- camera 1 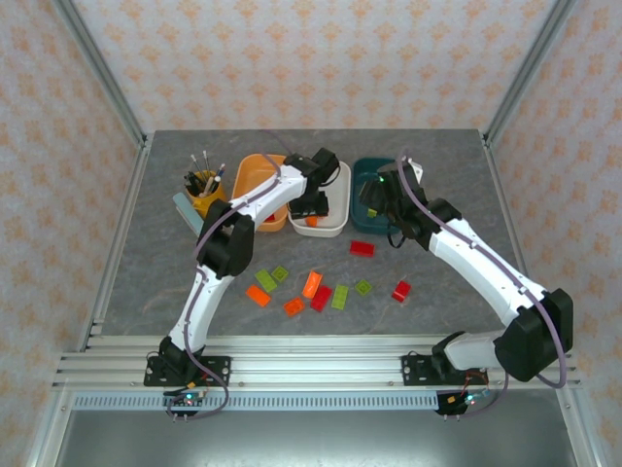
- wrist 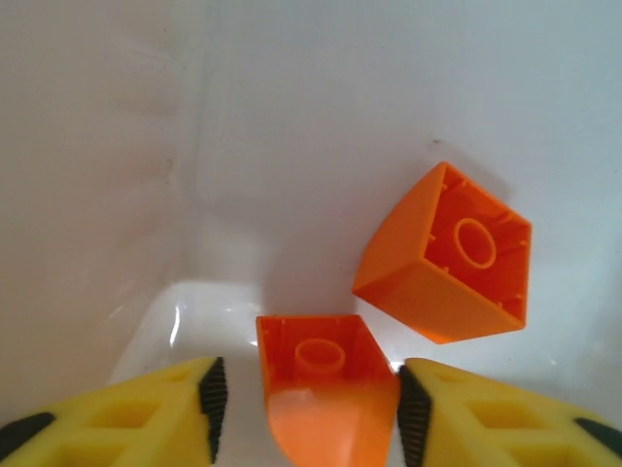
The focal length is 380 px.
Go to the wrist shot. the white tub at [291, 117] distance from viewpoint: 4.0 in.
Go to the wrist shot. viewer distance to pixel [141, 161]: 3.5 in.
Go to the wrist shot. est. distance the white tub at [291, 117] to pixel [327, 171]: 0.7 in.
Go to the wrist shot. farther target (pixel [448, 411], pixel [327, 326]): Pixel [327, 326].
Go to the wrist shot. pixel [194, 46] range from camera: 3.6 in.
